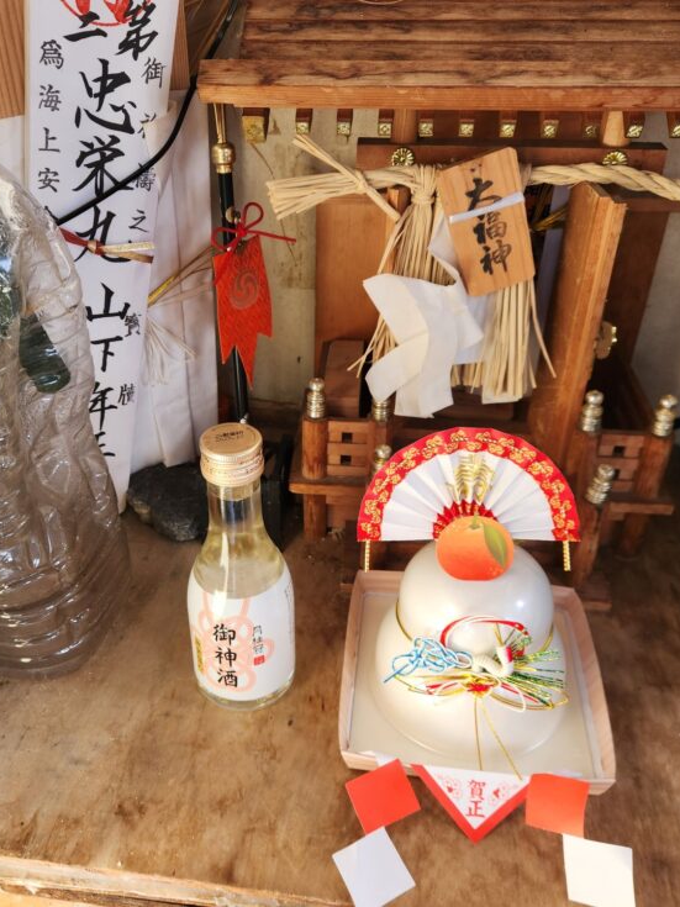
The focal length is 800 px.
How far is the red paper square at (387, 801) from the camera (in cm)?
38.2
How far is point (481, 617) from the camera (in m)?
0.353
